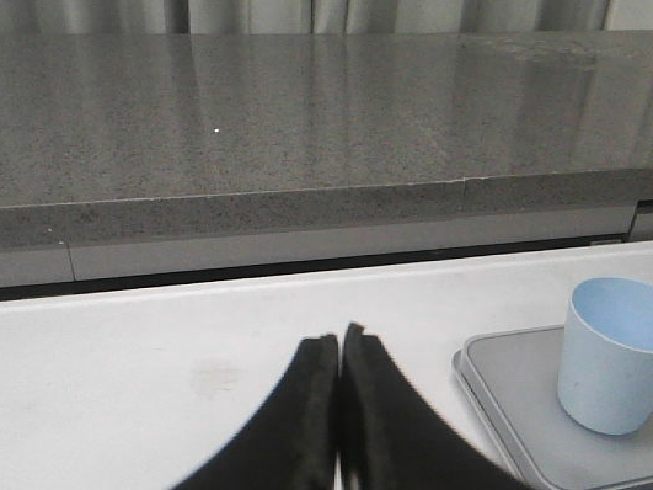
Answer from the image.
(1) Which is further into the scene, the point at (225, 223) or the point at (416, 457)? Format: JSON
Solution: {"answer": "point at (225, 223)"}
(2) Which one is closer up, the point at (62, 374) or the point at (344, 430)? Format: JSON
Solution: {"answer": "point at (344, 430)"}
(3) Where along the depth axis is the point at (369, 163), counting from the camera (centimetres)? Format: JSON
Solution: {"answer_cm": 60.5}
